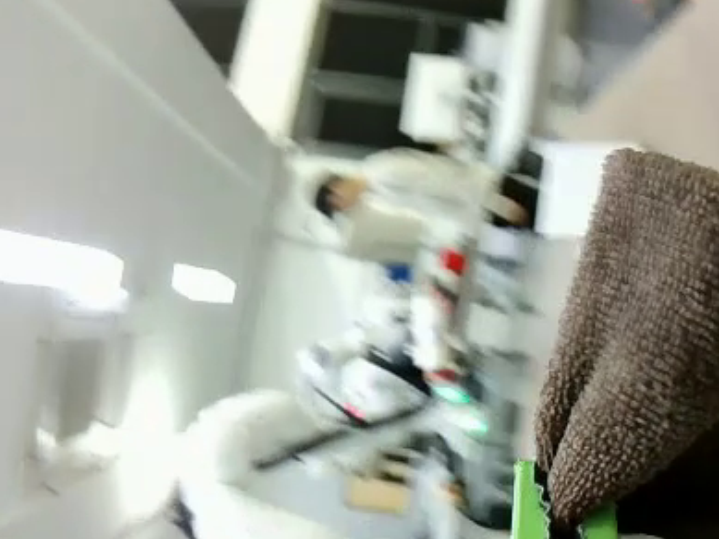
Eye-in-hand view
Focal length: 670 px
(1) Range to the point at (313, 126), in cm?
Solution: 545.5 centimetres
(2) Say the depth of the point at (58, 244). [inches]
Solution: 103.9 inches
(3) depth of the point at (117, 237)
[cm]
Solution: 317.2 centimetres
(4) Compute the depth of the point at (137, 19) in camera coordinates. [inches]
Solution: 118.8 inches
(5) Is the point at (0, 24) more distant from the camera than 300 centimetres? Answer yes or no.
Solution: No
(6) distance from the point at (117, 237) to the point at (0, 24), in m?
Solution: 1.347 metres
